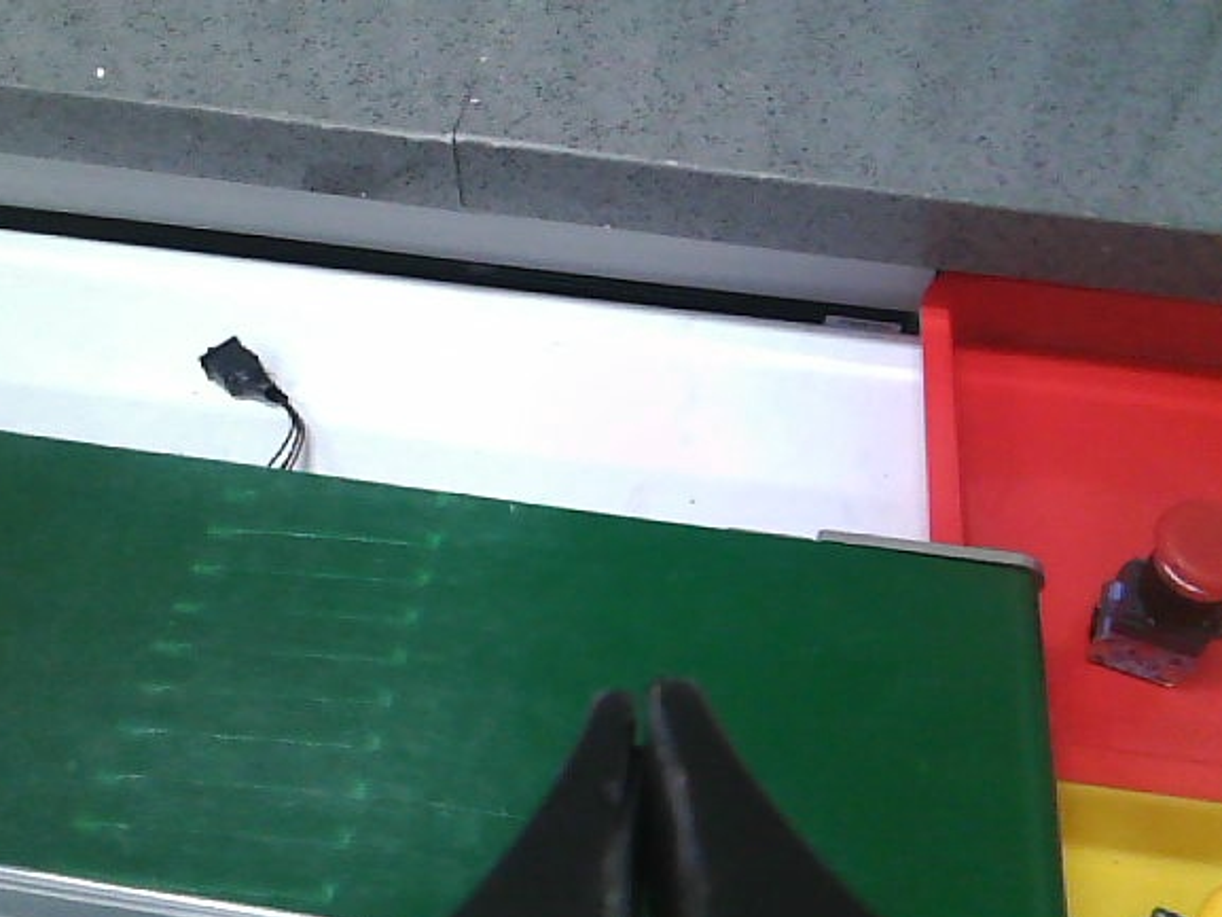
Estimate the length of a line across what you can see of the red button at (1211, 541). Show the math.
Physical size ≈ 3.6 cm
Endpoints: (1211, 502), (1211, 600)
Size in pixels = 600 − 502 = 98 px
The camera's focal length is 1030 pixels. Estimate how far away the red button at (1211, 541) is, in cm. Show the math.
Depth = focal length × physical size ÷ size in pixels = 1030 × 3.6 ÷ 98 = 37.8 cm
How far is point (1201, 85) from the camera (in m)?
0.485
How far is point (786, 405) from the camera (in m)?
0.489
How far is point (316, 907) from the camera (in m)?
0.294
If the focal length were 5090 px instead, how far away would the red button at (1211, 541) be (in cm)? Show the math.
Depth = focal length × physical size ÷ size in pixels = 5090 × 3.6 ÷ 98 = 187.0 cm
